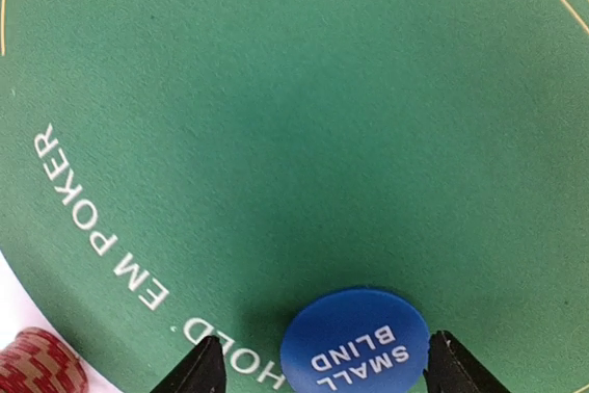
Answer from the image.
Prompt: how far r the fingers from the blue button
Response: 1.2 cm

